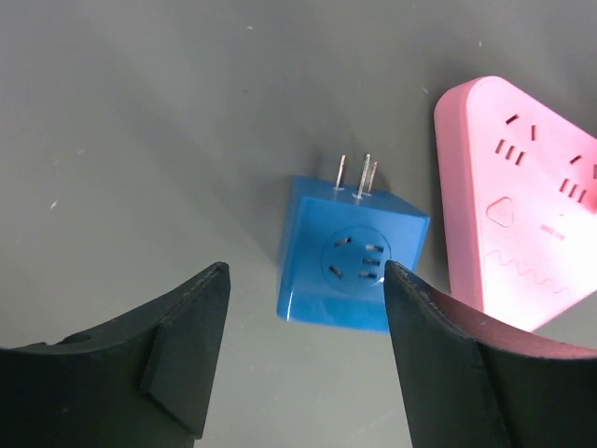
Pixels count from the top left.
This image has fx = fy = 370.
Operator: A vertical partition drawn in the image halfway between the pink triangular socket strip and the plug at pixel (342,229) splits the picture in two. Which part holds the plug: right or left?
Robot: left
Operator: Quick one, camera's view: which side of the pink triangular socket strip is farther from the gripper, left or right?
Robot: right
